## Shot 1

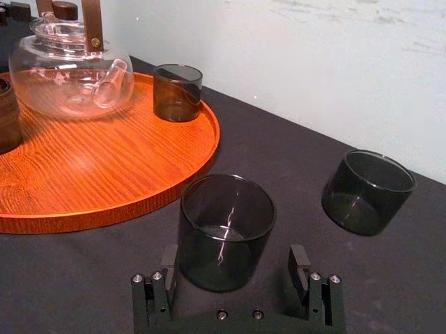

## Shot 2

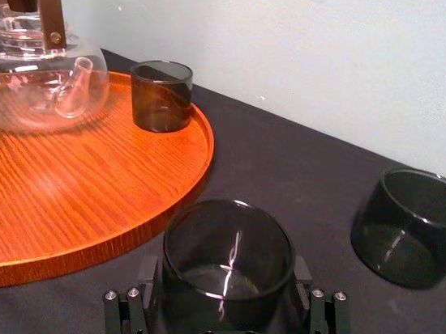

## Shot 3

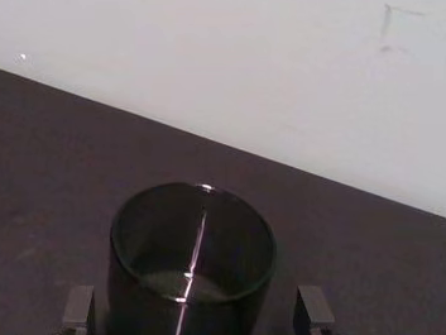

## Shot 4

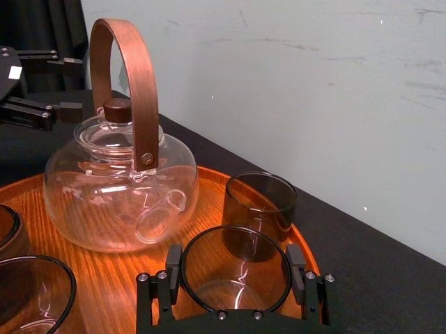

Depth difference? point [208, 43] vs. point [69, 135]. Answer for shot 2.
Roughly 5.8 inches.

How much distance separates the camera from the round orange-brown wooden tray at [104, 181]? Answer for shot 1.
Roughly 10.5 inches.

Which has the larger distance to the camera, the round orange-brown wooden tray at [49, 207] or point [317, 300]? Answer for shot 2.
The round orange-brown wooden tray at [49, 207].

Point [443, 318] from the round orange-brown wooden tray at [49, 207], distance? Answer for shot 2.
Roughly 11.3 inches.

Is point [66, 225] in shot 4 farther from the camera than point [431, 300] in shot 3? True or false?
False.

